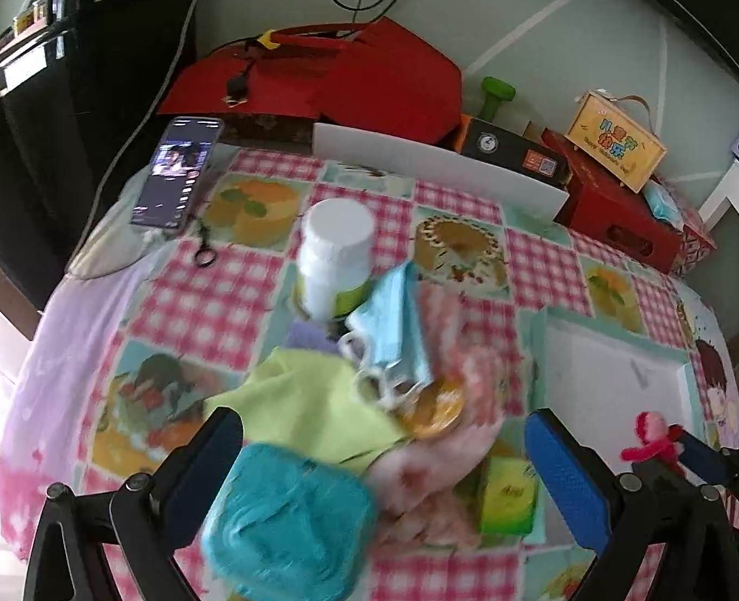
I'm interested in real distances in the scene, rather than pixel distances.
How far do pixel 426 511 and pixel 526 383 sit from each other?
0.538 feet

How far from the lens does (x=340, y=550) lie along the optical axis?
127mm

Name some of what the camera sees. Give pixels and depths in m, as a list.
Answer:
- checked tablecloth (187, 301): 0.277 m
- shallow white tray (612, 372): 0.304 m
- blue face mask (394, 323): 0.220 m
- lime-green cloth (301, 404): 0.226 m
- white jar (337, 257): 0.222 m

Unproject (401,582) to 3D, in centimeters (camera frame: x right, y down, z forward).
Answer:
(2.2, 20.4, 17.9)

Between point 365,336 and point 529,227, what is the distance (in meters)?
0.30

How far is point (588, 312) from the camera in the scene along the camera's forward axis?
0.35 m

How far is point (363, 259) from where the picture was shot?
0.24 metres

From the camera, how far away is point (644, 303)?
1.270 feet

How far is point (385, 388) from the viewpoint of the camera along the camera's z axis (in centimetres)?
20.8

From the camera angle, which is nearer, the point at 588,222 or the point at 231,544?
the point at 231,544

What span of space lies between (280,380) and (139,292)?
6.94 inches

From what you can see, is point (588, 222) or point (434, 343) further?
point (588, 222)

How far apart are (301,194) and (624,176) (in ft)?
2.05

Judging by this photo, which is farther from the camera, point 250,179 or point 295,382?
point 250,179

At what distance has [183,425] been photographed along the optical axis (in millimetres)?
218

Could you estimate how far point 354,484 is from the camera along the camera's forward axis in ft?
0.49

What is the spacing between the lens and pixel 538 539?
18.0 centimetres

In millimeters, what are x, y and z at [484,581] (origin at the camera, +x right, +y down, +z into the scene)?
(88, 218, 181)
